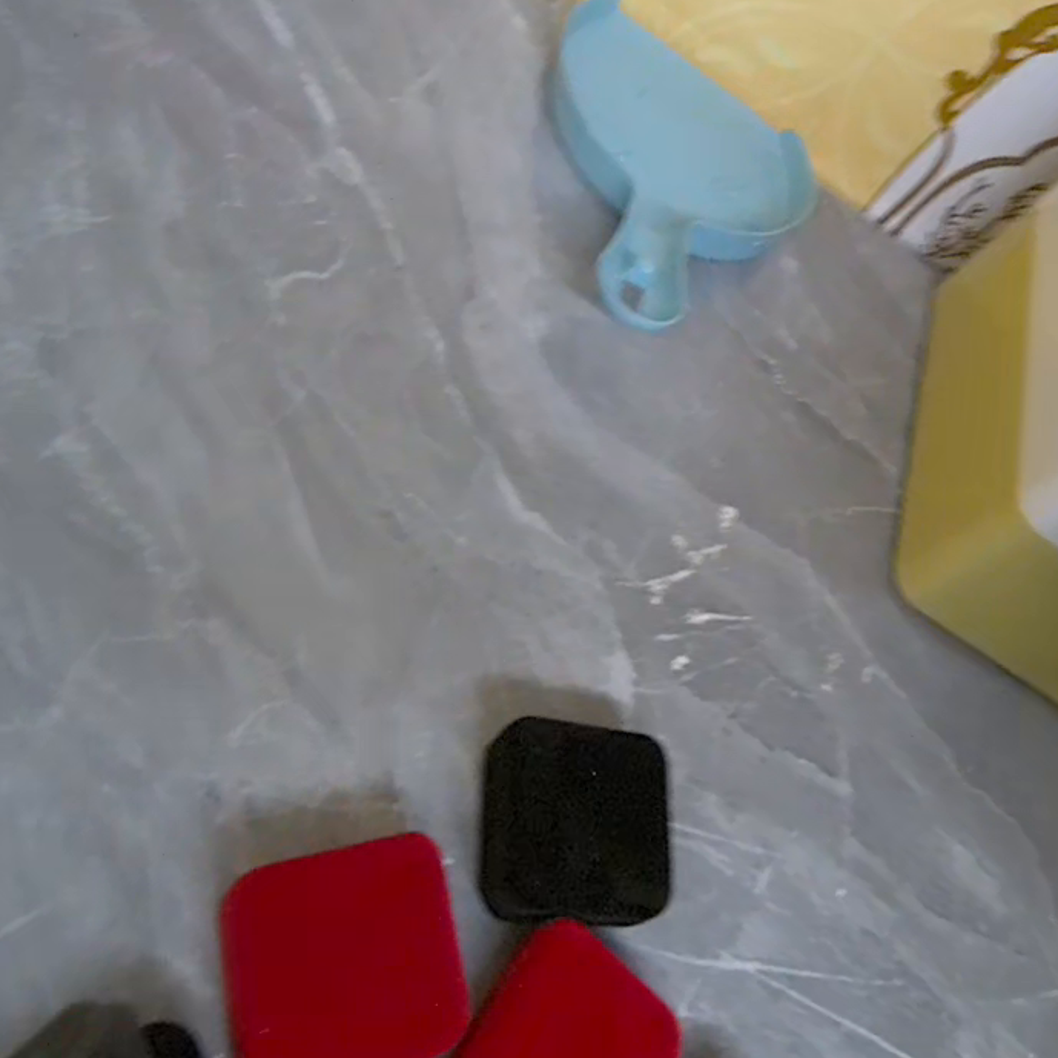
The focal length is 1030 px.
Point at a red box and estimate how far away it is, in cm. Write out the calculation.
Pixel: (341, 962)
Endpoints: (224, 998), (458, 946)
Apparent size = √((458 - 224)² + (998 - 946)²) = 240 px
Physical size ≈ 6.0 cm
Depth = focal length × physical size / apparent size = 1030 × 6.0 / 240 = 25.8 cm
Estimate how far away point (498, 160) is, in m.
0.447
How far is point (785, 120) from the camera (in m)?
0.567
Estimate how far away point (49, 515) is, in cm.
29.9
